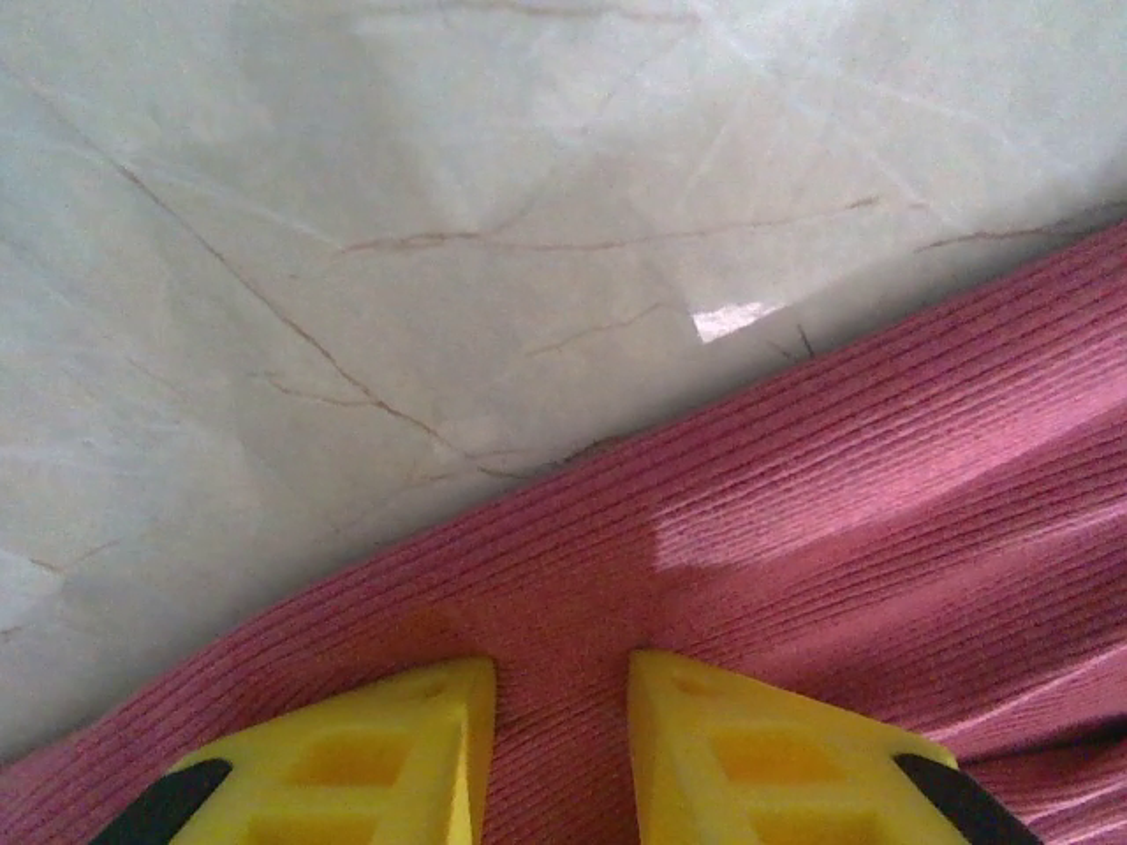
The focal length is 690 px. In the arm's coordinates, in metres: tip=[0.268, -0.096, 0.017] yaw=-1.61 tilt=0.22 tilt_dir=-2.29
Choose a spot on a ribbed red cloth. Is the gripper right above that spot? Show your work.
Ribbed red cloth: pixel (883, 536)
Where the gripper would land: (559, 686)
Offset right in the image ≈ 0.040 m
Offset up in the image ≈ 0.022 m
Image right, in the arm's axes = (cos(yaw), sin(yaw)) = (cos(-1.61), sin(-1.61)) = (-0.039, -0.999)
Image up, in the arm's axes = (-sin(yaw), cos(yaw)) = (0.999, -0.039)
Move = offset right × image right + offset up × image up = 0.040 × (-0.039, -0.999) + 0.022 × (0.999, -0.039) = (0.020, -0.041) m
New position = tip + move = (0.268, -0.096) + (0.020, -0.041) = (0.288, -0.137) m
Length of the move = √(0.020² + (-0.041)²) = 0.046 m
Lined up (within 0.02 m)? 0.046 ≥ 0.02, so no
